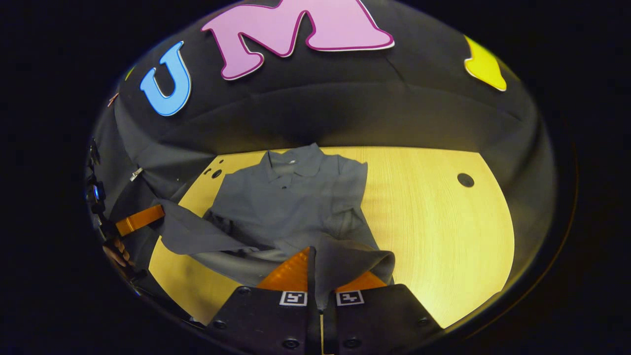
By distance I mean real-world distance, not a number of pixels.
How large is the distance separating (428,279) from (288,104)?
509 mm

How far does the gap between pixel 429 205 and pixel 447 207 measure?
47 millimetres

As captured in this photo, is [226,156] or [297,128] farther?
[226,156]

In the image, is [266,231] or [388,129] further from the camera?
[388,129]

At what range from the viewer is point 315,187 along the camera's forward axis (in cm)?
37.5

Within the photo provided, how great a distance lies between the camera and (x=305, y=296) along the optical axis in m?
0.063

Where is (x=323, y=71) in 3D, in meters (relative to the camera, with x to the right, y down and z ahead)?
(0.014, -0.249, 0.243)

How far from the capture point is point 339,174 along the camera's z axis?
15.01 inches

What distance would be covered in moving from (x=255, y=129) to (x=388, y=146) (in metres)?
0.420

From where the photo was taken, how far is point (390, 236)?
0.823 feet

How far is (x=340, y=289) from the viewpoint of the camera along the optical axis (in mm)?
73

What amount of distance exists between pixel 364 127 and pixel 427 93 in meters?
0.202

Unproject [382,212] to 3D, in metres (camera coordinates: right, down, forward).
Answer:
(0.134, 0.070, 0.293)

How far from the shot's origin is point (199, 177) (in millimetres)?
590

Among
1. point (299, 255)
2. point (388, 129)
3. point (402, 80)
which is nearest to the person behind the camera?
point (299, 255)

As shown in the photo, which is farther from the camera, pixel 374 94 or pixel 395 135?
pixel 395 135

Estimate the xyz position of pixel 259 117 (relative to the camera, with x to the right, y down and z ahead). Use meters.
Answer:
(-0.163, -0.206, 0.393)

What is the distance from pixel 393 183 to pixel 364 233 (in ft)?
0.532

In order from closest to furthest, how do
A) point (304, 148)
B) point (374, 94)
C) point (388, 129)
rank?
1. point (374, 94)
2. point (388, 129)
3. point (304, 148)

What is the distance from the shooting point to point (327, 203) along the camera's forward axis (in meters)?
0.325

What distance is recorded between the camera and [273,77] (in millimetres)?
262

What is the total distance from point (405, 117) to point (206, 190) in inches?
27.44

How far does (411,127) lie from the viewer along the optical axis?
13.30 inches
